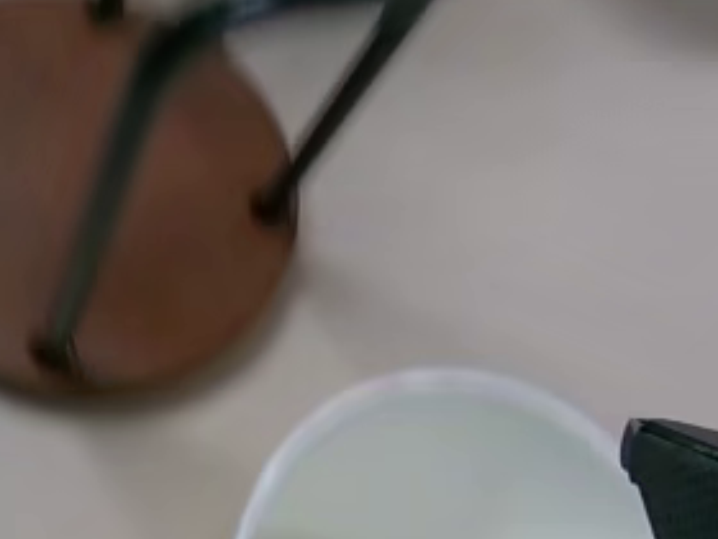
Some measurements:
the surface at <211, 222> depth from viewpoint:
0.240 m
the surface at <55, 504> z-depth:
0.205 m
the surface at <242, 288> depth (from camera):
0.237 m
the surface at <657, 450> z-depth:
0.101 m
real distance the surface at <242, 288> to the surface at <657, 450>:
0.147 m
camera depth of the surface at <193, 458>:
0.223 m
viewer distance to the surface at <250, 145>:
0.252 m
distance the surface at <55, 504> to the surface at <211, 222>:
0.076 m
